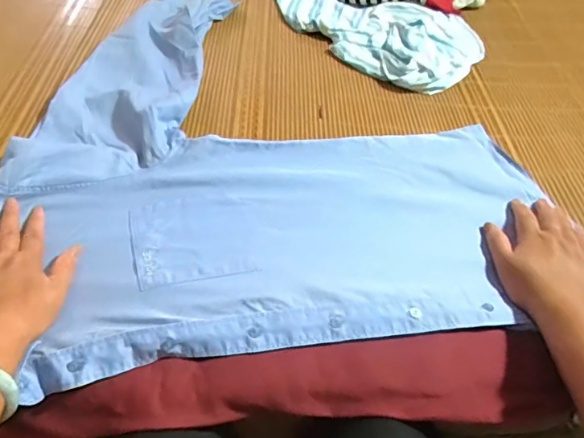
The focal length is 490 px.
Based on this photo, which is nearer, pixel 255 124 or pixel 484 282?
pixel 484 282

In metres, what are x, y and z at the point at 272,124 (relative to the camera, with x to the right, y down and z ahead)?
(-0.028, -0.132, 0.682)

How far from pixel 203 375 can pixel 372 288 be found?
190mm

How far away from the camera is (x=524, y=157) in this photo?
71.0 centimetres

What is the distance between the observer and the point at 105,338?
17.41 inches

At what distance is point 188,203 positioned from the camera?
1.832ft

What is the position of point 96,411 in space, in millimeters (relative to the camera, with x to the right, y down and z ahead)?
(-174, 171, 437)

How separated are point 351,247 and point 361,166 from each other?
12.5 centimetres

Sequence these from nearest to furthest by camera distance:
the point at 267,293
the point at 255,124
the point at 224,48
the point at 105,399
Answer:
1. the point at 105,399
2. the point at 267,293
3. the point at 255,124
4. the point at 224,48

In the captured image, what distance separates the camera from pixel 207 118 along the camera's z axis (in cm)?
67.0

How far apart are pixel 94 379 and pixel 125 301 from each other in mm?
76

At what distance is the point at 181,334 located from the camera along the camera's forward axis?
45.5 cm

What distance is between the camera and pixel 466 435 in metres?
0.562

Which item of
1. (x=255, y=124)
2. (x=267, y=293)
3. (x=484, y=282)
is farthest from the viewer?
(x=255, y=124)

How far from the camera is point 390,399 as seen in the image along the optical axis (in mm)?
475

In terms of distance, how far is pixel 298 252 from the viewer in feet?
1.751

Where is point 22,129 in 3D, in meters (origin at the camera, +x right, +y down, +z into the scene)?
(-0.348, -0.115, 0.605)

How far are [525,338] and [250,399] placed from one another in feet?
0.937

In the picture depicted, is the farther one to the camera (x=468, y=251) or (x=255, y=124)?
(x=255, y=124)

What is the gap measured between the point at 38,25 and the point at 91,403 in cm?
65.4

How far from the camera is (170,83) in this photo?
702mm

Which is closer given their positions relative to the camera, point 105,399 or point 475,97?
point 105,399

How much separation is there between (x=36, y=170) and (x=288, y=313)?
322 millimetres
